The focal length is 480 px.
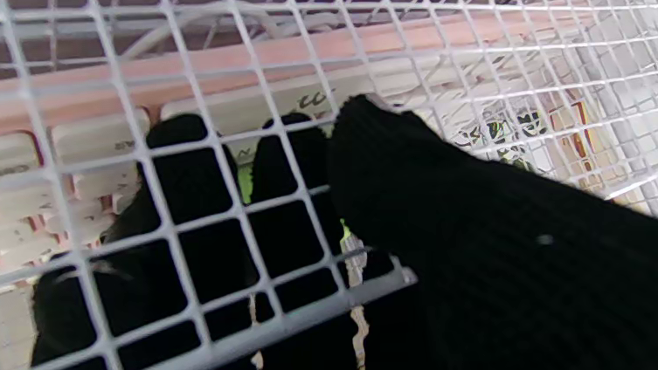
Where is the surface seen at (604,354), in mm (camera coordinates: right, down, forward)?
(26, 16, 44)

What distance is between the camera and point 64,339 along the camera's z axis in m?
0.070

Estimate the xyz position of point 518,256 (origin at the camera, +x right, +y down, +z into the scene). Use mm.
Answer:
(21, 8, 51)

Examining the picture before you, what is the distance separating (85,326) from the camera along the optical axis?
71 mm

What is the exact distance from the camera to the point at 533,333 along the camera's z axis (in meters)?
0.048

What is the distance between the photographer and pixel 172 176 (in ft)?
0.293

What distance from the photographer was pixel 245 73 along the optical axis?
120 mm

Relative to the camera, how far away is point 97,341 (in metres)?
0.070

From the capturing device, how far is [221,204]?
0.298 feet

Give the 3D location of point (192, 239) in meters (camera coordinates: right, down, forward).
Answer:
(-0.024, 0.010, 0.085)

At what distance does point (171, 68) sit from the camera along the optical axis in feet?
0.354

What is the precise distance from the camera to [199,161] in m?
0.092
